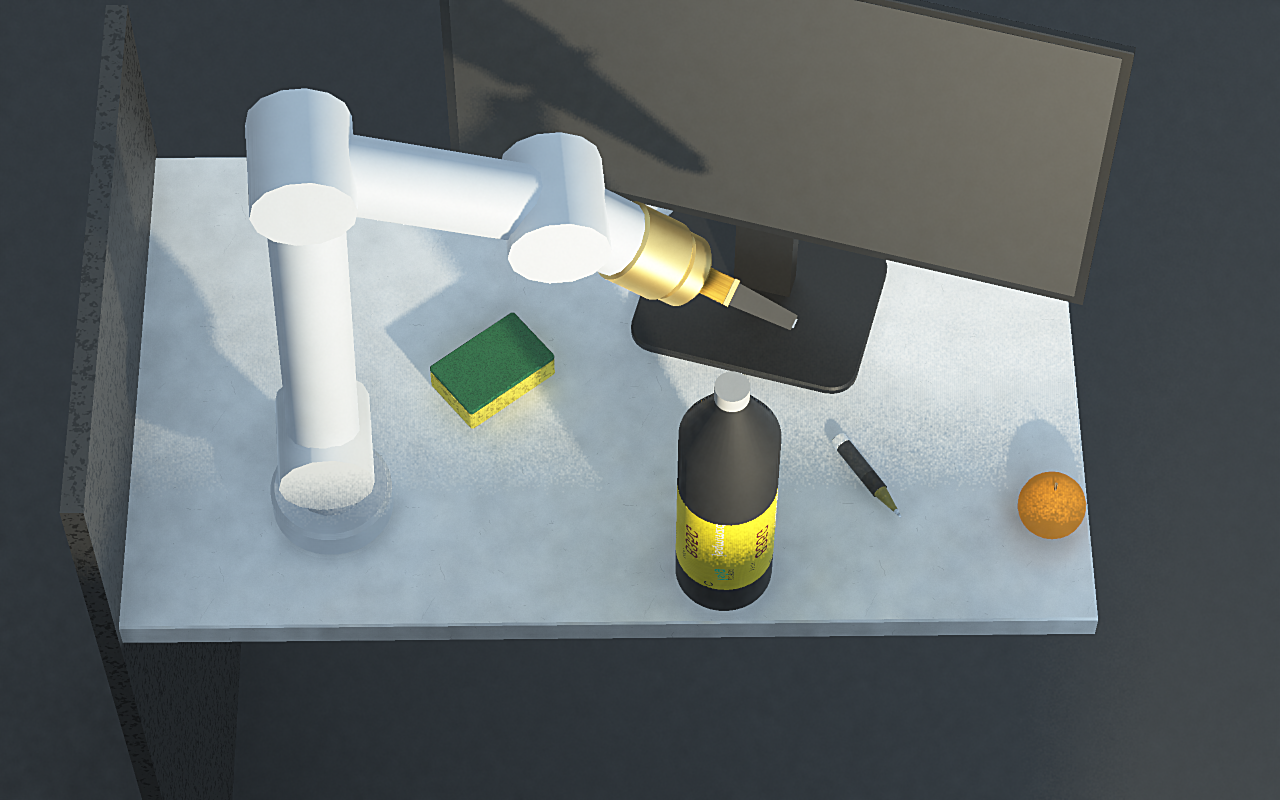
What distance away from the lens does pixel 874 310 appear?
320.4 cm

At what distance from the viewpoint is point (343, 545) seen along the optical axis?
305.7 cm

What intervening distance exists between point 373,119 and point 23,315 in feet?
1.74

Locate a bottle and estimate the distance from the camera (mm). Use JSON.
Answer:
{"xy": [727, 496], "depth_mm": 2869}

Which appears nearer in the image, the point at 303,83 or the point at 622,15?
the point at 622,15

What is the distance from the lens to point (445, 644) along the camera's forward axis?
402.5 centimetres

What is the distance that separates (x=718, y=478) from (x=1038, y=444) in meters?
0.42

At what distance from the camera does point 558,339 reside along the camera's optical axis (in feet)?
10.49

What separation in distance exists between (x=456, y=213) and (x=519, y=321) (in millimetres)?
485

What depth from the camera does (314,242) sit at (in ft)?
8.74

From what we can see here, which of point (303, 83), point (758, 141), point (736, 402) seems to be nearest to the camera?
point (736, 402)

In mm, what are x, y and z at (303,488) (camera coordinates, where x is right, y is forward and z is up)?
(-297, 2982, -78)

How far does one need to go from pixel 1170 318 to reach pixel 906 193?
1.34 meters

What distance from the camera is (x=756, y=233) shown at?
10.290 feet

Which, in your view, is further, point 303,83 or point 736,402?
point 303,83

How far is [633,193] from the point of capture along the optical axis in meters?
3.12

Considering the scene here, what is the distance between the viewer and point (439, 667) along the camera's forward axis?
4.01 metres

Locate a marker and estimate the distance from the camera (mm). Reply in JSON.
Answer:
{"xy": [863, 470], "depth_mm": 3104}

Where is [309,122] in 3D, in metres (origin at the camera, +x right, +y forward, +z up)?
(-0.257, 2.627, 0.216)
